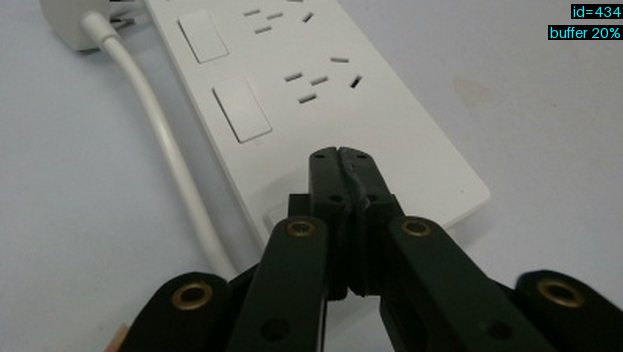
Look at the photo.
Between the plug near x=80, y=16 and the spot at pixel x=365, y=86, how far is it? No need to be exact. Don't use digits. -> thirteen centimetres
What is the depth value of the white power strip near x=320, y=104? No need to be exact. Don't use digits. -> fourteen centimetres
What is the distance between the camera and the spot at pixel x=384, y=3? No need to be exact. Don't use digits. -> twenty-one centimetres
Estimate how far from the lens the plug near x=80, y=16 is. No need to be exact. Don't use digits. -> fifteen centimetres
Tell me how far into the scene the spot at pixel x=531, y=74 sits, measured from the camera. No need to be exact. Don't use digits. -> nineteen centimetres
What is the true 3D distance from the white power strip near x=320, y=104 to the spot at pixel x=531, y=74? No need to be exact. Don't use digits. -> fourteen centimetres
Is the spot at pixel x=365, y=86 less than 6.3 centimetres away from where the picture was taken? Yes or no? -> no
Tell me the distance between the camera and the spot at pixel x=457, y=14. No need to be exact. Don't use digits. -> twenty-one centimetres
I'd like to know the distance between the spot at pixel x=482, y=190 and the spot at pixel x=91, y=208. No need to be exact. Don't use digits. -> fifteen centimetres
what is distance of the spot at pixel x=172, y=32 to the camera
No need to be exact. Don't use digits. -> fifteen centimetres
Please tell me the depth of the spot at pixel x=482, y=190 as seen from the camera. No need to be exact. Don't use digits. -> thirteen centimetres
